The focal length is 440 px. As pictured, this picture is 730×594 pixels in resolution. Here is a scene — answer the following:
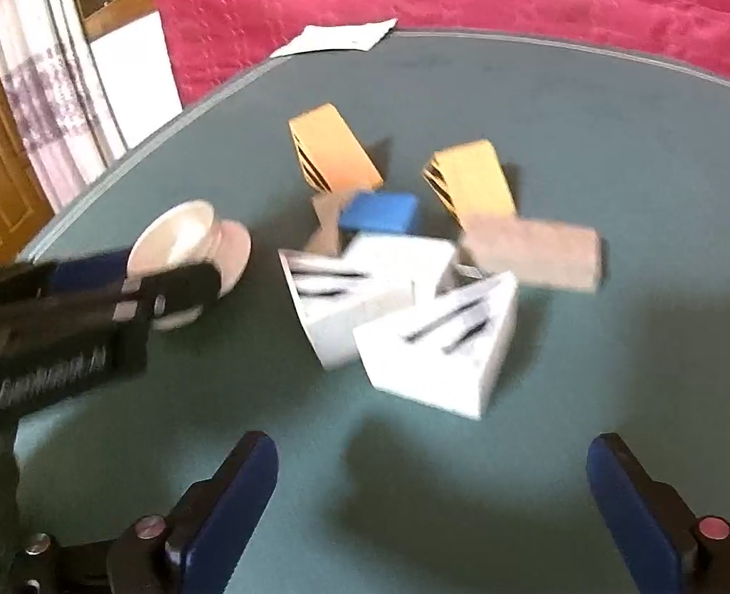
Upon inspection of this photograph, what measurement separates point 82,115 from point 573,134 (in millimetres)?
2059

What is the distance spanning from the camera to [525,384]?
0.148 m

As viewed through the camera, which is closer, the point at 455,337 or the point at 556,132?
the point at 455,337

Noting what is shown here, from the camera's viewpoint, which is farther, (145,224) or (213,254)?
(145,224)

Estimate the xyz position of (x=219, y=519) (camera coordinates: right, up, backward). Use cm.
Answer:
(-3.1, -4.4, -7.7)

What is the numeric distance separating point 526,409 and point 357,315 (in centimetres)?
6.8

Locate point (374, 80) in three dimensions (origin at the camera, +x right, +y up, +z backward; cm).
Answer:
(0.3, 20.4, -38.1)

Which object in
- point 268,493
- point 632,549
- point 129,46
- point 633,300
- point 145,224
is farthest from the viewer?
point 129,46

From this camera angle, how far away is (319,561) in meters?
0.120

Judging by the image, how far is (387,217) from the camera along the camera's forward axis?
18.2 cm

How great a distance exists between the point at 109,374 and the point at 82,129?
2096mm

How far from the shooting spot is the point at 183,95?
0.860 meters

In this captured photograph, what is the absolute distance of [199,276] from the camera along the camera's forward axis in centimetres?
16.8

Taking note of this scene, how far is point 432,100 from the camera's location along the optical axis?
32.6 centimetres

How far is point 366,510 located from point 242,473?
54 mm

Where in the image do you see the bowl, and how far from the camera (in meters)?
(184, 242), 0.194 meters

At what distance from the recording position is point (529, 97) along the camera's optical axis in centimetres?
30.7

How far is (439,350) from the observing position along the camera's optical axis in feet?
0.427
